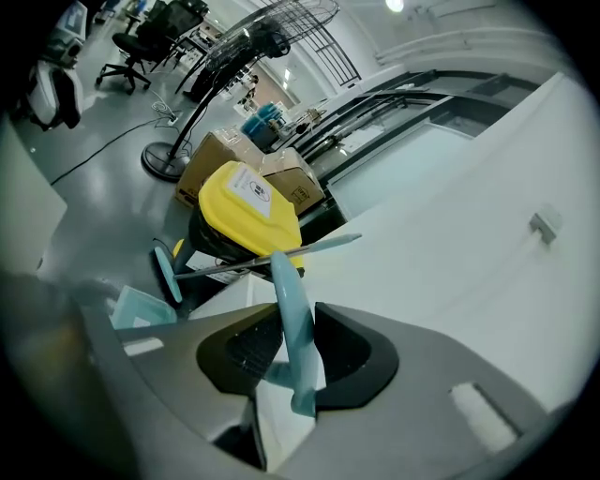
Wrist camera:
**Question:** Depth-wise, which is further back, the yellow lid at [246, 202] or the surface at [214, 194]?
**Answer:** yellow lid at [246, 202]

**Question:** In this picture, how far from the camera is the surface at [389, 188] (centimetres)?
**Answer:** 82.6

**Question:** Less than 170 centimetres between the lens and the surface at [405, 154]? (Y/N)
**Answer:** Y

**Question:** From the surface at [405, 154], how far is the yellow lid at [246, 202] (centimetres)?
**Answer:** 122.0

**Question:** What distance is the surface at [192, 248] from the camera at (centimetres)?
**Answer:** 35.4

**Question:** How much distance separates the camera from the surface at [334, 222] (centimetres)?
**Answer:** 125.4

